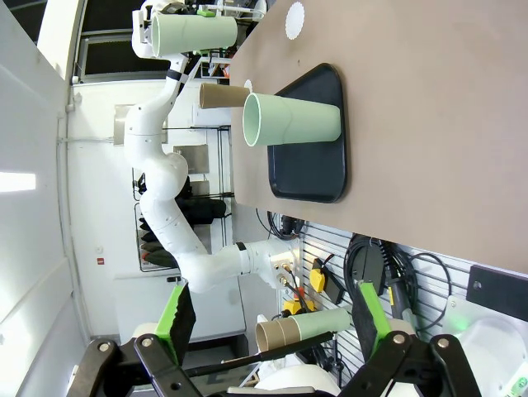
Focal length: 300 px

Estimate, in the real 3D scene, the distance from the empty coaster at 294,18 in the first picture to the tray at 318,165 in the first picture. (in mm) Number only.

363

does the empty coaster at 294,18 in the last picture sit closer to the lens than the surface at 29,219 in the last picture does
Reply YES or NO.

YES

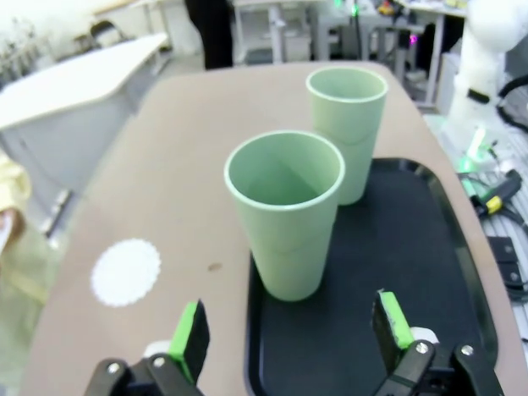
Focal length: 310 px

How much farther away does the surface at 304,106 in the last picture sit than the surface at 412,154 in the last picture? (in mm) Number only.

128

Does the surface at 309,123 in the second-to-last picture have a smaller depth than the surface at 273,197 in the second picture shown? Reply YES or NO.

NO

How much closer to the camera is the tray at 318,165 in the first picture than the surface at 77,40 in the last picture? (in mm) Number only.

3330

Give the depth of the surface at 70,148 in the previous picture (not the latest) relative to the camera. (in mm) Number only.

3477

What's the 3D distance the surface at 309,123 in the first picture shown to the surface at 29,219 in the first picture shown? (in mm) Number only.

3171

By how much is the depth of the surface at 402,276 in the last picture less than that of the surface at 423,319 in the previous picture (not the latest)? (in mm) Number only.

194

